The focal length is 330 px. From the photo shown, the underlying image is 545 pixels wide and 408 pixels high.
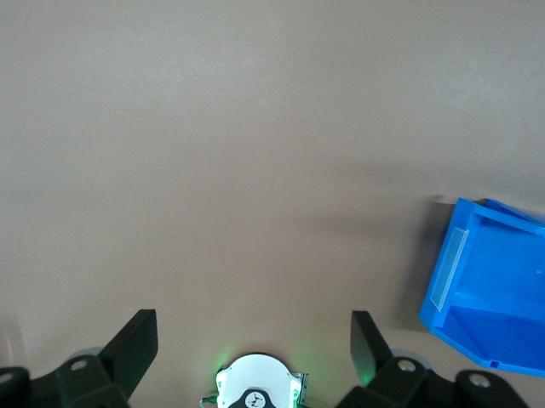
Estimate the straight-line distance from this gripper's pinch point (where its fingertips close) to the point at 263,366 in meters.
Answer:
0.600

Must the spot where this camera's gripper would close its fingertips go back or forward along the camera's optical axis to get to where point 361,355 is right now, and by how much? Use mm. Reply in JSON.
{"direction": "back", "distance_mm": 32}

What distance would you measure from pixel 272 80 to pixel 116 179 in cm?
34.1

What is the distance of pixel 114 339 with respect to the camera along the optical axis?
12.2 centimetres

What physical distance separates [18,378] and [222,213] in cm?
52.5

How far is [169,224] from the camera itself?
63.4 cm

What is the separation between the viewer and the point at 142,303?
2.255 feet

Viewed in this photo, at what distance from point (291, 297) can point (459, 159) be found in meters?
0.398

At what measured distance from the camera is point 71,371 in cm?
10.1

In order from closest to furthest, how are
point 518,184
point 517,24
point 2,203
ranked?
point 517,24 → point 518,184 → point 2,203

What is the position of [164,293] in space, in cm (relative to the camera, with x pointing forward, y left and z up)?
(67.7, 22.7, -17.7)

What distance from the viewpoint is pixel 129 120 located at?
1.920 feet

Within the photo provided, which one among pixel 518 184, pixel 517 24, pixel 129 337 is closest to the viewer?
pixel 129 337

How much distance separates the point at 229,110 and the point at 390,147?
0.285 m

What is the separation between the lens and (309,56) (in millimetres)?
538

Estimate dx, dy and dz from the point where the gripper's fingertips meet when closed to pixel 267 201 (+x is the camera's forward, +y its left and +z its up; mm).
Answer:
(445, 3, 73)

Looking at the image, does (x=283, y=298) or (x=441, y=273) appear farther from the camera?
(x=283, y=298)

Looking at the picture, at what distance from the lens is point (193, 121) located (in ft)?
1.898

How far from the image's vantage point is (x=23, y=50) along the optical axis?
1.856 ft

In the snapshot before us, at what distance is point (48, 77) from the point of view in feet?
1.888

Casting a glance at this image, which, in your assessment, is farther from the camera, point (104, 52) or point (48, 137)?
point (48, 137)

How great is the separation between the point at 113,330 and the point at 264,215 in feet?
1.400

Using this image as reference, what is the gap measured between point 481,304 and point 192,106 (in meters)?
0.655

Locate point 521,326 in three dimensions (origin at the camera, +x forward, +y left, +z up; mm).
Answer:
(610, -460, -223)

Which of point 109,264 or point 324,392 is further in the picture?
point 324,392

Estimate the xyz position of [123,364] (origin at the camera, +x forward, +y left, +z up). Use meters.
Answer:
(0.119, 0.055, -0.057)

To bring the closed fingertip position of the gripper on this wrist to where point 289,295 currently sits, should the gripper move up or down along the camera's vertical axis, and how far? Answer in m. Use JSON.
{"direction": "down", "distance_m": 0.113}
